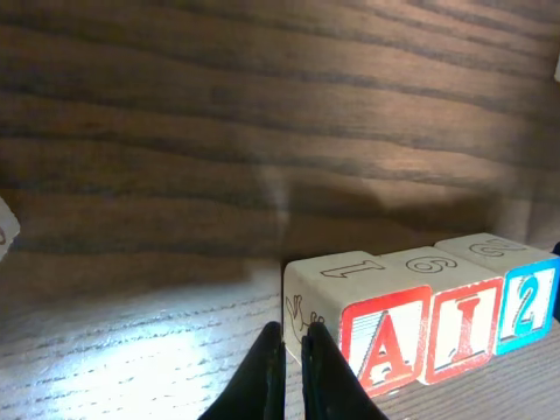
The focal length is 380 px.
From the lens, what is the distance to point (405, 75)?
11.8 centimetres

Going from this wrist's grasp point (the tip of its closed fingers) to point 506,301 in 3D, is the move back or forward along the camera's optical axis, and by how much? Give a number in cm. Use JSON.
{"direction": "forward", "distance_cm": 1.9}

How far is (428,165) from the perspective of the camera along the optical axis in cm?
13.0

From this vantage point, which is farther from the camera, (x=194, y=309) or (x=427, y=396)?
(x=427, y=396)

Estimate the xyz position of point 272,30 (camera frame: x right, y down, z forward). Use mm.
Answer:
(-2, -47, 98)

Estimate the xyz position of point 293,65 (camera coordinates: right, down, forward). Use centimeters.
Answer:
(0.4, -3.9, 10.3)

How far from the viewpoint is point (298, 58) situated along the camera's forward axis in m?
0.10

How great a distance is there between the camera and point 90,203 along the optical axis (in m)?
0.09

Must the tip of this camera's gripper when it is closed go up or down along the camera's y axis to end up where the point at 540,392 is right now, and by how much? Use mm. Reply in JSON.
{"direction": "down", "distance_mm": 64}

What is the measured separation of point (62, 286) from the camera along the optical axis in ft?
0.30

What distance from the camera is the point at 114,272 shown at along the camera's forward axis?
9.6 centimetres

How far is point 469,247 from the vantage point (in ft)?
0.44

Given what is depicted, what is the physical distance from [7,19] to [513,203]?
17.4 centimetres

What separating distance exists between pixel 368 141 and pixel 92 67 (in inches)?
3.04

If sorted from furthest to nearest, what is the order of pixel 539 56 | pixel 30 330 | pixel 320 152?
pixel 539 56 → pixel 320 152 → pixel 30 330

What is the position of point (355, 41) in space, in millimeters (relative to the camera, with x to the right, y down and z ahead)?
(22, -49, 109)

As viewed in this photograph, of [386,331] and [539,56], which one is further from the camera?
[539,56]

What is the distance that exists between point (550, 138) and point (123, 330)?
0.575 ft

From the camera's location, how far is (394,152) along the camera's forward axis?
0.403 ft

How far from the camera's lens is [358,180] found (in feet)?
0.39

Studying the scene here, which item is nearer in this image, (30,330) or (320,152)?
(30,330)

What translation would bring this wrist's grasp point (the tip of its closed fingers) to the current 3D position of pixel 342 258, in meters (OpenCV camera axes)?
(0.018, -0.019, 0.022)

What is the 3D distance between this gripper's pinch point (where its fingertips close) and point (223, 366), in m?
0.03

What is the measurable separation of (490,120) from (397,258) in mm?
65

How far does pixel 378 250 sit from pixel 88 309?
8.9 cm

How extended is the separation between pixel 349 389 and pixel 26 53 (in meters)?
0.09

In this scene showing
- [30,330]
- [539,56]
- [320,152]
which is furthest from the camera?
[539,56]
